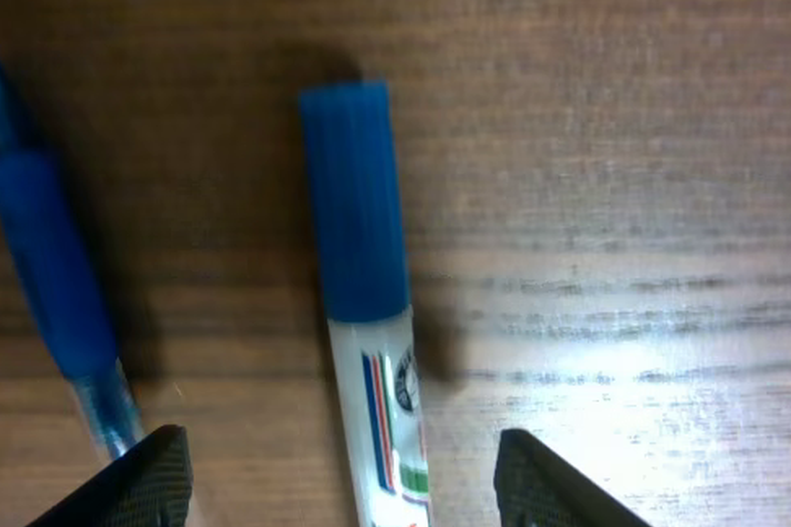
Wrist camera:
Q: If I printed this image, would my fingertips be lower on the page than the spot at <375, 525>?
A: No.
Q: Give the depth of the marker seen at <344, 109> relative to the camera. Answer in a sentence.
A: Measured from the camera, the marker seen at <344, 109> is 0.080 m away.
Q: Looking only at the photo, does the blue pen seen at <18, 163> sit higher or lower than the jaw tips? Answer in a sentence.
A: In the photo, the blue pen seen at <18, 163> appears higher than the jaw tips.
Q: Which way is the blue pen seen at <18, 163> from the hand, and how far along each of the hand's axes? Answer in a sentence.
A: I can touch the blue pen seen at <18, 163> with my fingertips by moving 0.054 m to the left, 0.049 m up and 0.013 m forward.
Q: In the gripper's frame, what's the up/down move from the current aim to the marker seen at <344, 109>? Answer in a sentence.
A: In the wrist camera image, the vertical offset of the marker seen at <344, 109> from the gripper's pointing line is 0.058 m up.
